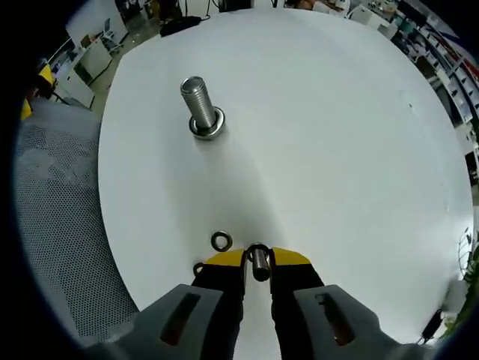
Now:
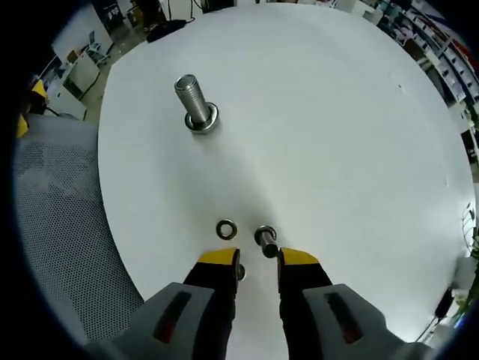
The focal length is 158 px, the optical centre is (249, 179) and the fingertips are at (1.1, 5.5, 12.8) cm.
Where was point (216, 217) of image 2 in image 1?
[211, 228]
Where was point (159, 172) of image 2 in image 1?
[158, 175]
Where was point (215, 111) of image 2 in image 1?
[222, 116]
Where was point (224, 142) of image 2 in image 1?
[230, 150]
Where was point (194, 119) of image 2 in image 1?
[198, 124]
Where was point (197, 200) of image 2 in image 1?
[194, 208]
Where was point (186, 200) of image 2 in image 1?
[183, 207]
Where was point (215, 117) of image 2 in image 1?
[221, 123]
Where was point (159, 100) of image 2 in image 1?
[165, 99]
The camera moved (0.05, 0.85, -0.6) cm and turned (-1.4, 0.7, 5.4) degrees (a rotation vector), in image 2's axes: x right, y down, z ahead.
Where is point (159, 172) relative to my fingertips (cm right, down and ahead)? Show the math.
Match in image 1: (158, 175)
Lens distortion: too large to triangulate
Estimated depth ≈ 15.7 cm
Right of the camera ≈ -10.2 cm
Down from the camera ≈ -0.8 cm
Offset = (right, down, depth) - fingertips = (-10.2, -0.8, 15.7) - (1.1, 5.5, 12.8) = (-11.3, -6.3, 2.9) cm
Between the fingers? no
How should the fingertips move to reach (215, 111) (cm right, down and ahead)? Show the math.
Match in image 1: (222, 116)
Lens distortion: small
Without the rotation = (222, 116) rotated by (1.4, -0.7, -5.4) degrees = (214, 114)
Shift in y = 114 - 111 = 3 px, too small to triangulate
Estimated depth ≈ 15.0 cm
Right of the camera ≈ -3.5 cm
Down from the camera ≈ -7.0 cm
Offset = (right, down, depth) - fingertips = (-3.5, -7.0, 15.0) - (1.1, 5.5, 12.8) = (-4.6, -12.5, 2.2) cm
Between the fingers? no
